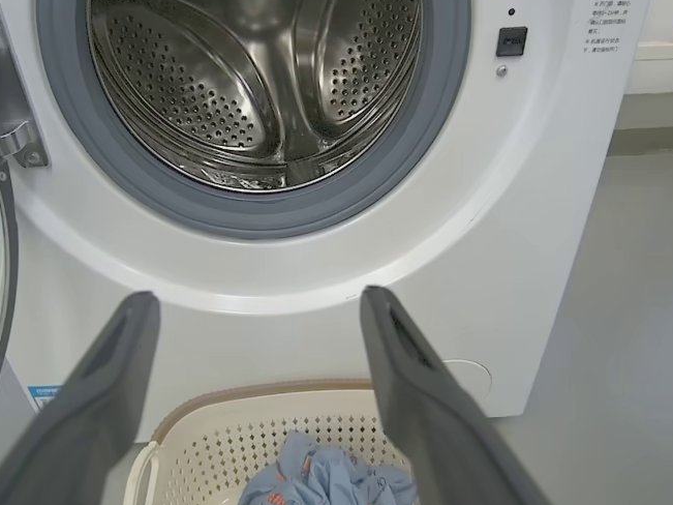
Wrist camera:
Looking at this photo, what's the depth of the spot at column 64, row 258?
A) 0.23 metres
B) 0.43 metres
B
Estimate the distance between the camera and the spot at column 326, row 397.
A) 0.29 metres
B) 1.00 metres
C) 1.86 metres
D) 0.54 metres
D
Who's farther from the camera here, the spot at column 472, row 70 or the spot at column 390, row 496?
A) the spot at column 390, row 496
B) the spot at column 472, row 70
A
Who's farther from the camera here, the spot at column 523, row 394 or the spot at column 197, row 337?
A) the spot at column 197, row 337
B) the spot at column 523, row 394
B
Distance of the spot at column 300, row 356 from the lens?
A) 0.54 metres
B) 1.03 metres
A
